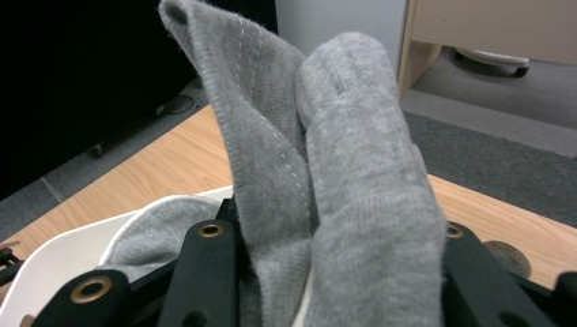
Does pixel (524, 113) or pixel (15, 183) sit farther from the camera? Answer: pixel (524, 113)
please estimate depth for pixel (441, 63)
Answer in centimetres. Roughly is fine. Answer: 178 centimetres
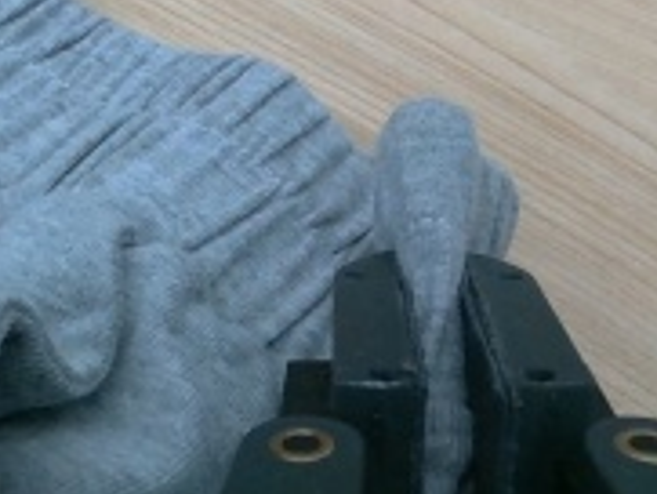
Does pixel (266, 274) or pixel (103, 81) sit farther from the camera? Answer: pixel (103, 81)
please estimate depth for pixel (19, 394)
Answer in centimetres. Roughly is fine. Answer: 10 centimetres
